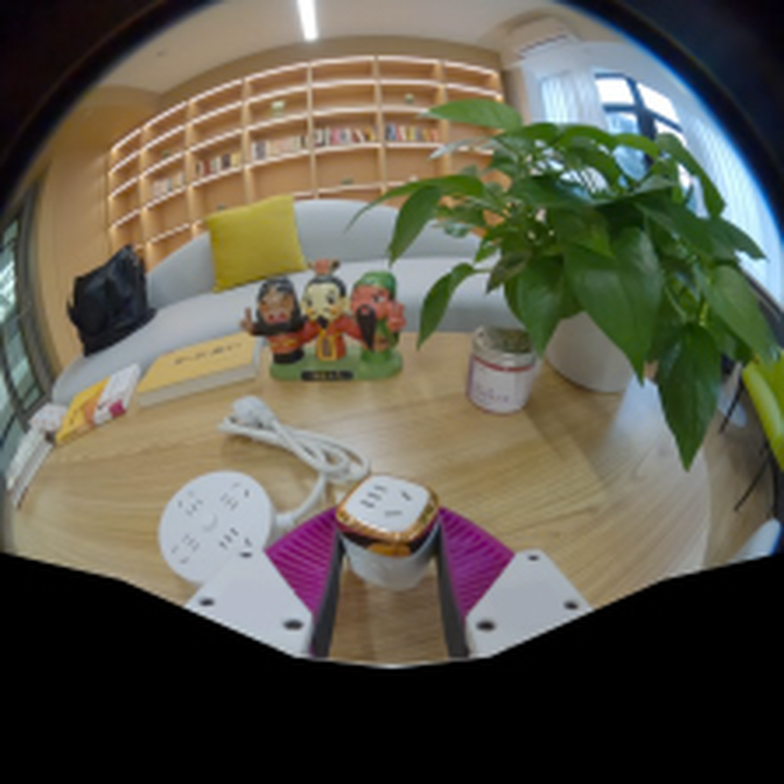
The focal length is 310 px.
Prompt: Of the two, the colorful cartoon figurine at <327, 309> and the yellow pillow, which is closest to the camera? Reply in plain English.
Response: Comparing how far the colorful cartoon figurine at <327, 309> and the yellow pillow are from the camera, the nearer is the colorful cartoon figurine.

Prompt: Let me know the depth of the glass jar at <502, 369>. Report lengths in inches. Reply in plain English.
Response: The glass jar at <502, 369> appears at a camera distance of 10.6 inches.

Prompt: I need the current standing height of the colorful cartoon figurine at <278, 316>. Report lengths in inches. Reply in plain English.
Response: The colorful cartoon figurine at <278, 316> stands 4.5 inches high.

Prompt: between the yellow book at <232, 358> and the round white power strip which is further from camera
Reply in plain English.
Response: Depth comparison of the yellow book at <232, 358> and the round white power strip: the farther is the yellow book.

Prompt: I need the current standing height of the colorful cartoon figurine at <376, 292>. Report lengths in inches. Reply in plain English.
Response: The colorful cartoon figurine at <376, 292> stands 4.3 inches high.

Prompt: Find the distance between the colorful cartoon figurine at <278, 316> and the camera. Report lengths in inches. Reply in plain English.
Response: The z-distance from the camera to the colorful cartoon figurine at <278, 316> is 13.5 inches.

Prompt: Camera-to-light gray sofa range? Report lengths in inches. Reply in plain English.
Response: The estimated depth of the light gray sofa from the camera is 40.9 inches.

